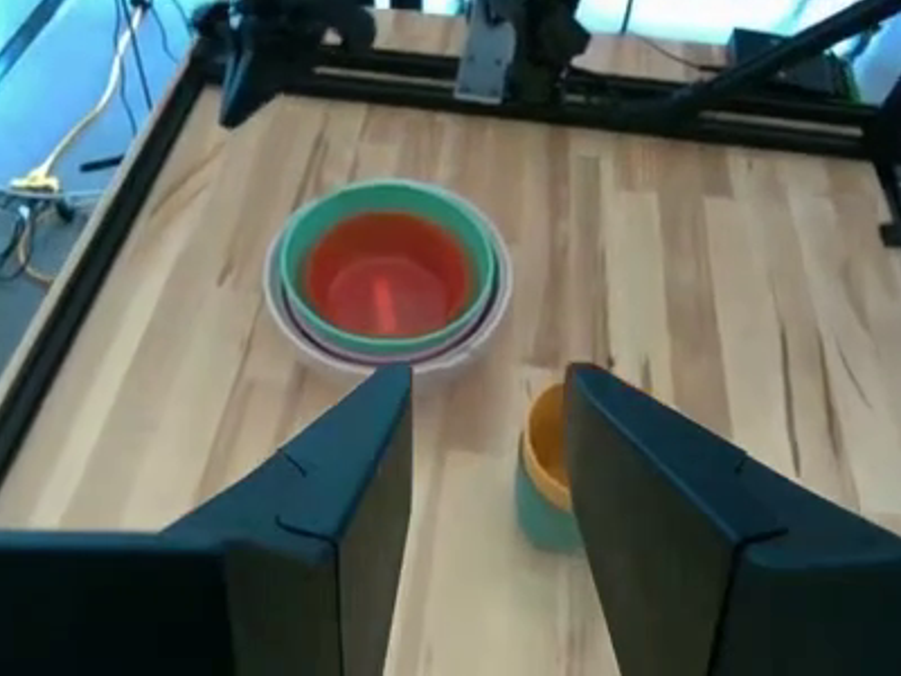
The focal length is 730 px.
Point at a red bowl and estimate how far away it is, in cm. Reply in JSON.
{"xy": [388, 262], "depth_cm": 58.5}
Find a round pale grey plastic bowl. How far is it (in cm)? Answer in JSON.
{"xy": [438, 370], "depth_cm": 49.4}
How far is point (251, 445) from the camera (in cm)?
55.0
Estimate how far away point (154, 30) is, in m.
2.12
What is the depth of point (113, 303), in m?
0.62
